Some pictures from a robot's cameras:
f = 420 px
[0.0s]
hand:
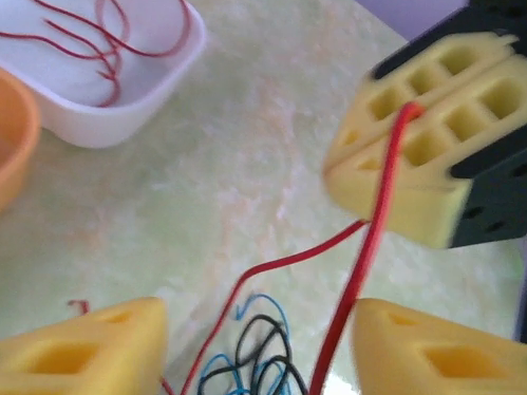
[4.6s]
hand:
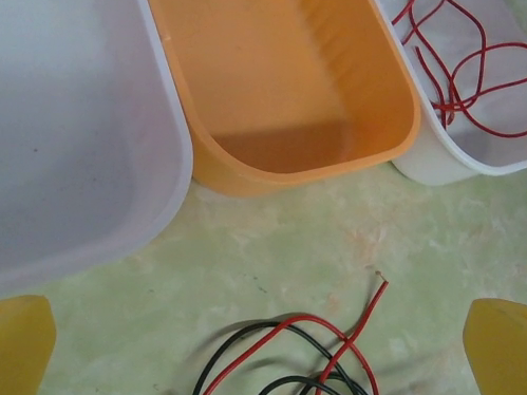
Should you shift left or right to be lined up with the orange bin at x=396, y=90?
Right
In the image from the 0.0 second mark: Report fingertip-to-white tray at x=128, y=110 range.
220 millimeters
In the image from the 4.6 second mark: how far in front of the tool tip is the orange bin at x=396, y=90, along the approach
205 millimeters
